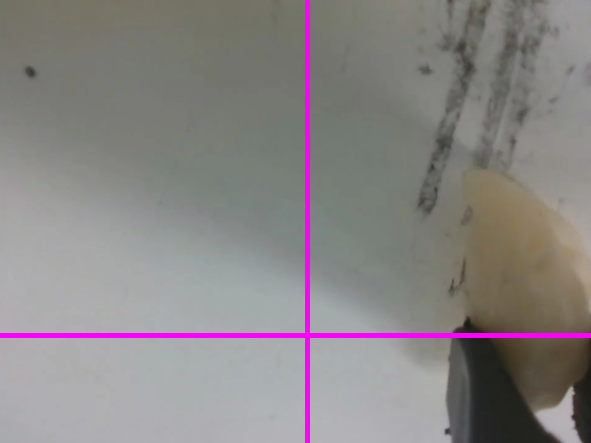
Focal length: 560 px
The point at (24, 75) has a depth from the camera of 0.12 meters.
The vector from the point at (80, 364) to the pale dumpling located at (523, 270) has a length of 0.10 meters.
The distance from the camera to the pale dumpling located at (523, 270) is 0.11 meters.
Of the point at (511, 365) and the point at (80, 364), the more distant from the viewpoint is the point at (80, 364).
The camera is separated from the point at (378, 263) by 0.11 meters.
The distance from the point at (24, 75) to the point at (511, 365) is 0.11 meters.
